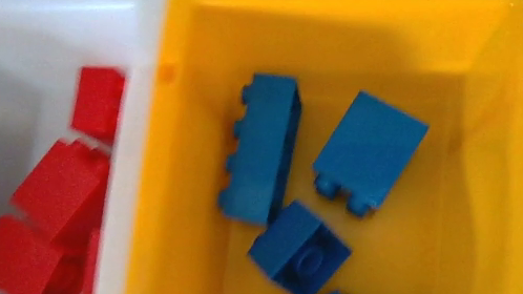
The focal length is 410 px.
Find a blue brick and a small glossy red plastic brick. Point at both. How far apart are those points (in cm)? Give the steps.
Blue brick: pixel (371, 146), depth: about 16.4 cm
Small glossy red plastic brick: pixel (101, 84), depth: about 19.3 cm
Offset in the image plane: about 12.4 cm
Depth offset = 19.3 - 16.4 = 2.9 cm
Straight-line distance = sqrt(offset in the image plane^2 + depth offset^2) = sqrt(12.4^2 + 2.9^2) = 12.7 cm
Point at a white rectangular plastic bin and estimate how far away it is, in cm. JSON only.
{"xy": [9, 46], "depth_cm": 18.4}
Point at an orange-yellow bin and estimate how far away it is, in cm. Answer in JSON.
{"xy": [446, 268], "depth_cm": 17.4}
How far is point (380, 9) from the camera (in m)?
0.130
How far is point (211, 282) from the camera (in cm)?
18.2
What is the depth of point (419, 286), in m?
0.184
